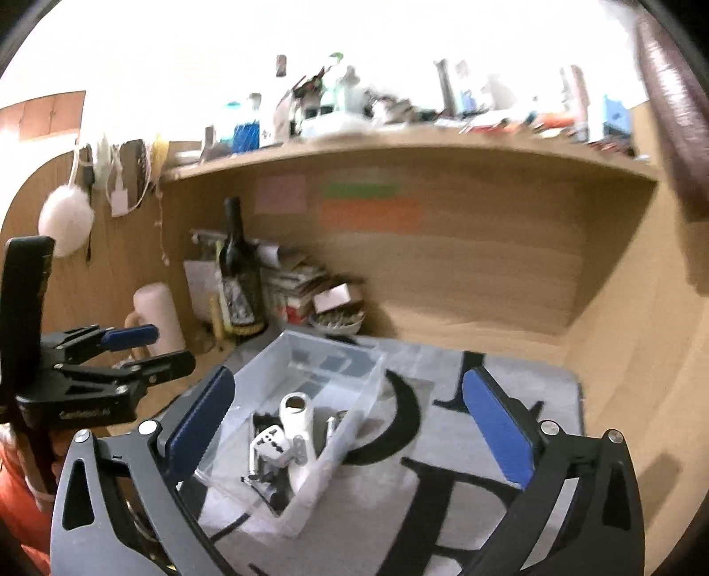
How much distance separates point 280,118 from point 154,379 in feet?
1.147

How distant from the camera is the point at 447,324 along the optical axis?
51.7 cm

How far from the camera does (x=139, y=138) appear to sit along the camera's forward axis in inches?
13.06

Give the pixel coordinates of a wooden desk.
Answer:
(620,398)

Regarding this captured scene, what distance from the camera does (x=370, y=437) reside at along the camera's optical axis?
312mm

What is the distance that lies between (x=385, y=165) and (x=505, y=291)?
1.044 feet

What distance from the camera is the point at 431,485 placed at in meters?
0.237

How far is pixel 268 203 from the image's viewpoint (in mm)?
587

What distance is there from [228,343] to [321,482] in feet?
1.261

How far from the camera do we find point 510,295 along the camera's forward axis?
444mm

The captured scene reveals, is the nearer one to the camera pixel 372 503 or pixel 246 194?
pixel 372 503

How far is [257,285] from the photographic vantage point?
46.9 centimetres

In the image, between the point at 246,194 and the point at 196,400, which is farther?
the point at 246,194

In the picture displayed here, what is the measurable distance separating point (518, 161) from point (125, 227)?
64.3cm

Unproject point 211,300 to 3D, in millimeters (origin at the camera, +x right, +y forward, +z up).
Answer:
(-282, 516, -12)

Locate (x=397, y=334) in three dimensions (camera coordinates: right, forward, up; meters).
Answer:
(0.104, 0.568, -0.084)

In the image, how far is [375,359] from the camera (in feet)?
1.191

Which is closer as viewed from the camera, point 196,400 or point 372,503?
point 196,400
